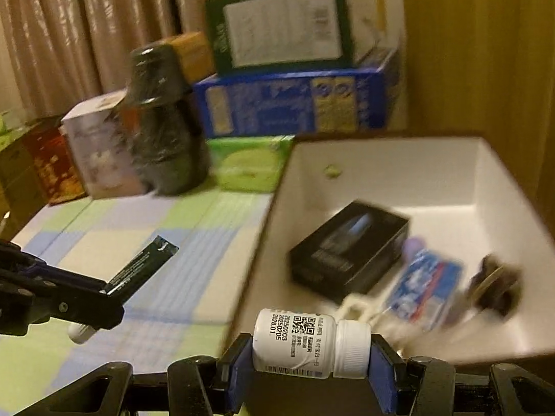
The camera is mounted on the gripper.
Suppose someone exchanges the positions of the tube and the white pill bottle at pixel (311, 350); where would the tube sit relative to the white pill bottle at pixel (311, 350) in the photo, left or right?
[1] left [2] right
[2]
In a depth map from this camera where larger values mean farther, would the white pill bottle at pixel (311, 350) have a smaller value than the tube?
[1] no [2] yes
[2]
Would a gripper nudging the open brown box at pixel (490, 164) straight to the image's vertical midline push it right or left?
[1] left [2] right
[1]
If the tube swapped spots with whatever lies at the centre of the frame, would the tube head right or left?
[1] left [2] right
[2]
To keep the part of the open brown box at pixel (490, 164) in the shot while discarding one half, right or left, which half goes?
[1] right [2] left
[2]
